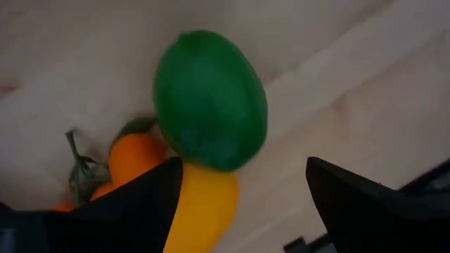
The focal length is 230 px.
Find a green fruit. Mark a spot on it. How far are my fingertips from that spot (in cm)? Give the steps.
Where the fingertips would meet: at (247, 168), depth ≈ 11.0 cm
Green fruit: at (209, 95), depth ≈ 11.6 cm
Ahead = object depth - fingertip depth = 11.6 - 11.0 = 0.6 cm
Right of the fingertips ≈ -1.9 cm
Down from the fingertips ≈ -3.6 cm
Straight-line distance = sqrt(ahead^2 + right^2 + down^2) = sqrt(0.6^2 + (-1.9)^2 + (-3.6)^2) = 4.1 cm
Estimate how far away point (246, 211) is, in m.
0.240
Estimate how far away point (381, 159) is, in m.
0.252
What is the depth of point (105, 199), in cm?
6.5
